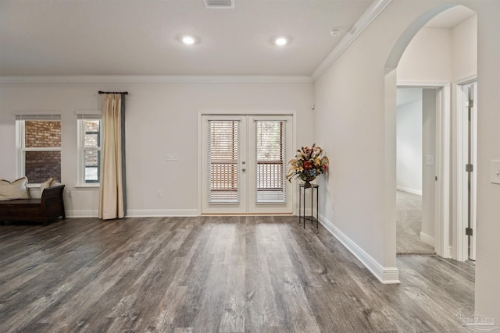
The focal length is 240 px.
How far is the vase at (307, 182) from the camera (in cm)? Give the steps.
Edge pixels: (299, 176), (315, 176)
Physical span ≈ 25.6 cm
Span in pixels = 315 − 299 = 16 px
Distance from the camera = focal length × physical span / span in pixels = 240 × 25.6 / 16 = 384.0 cm
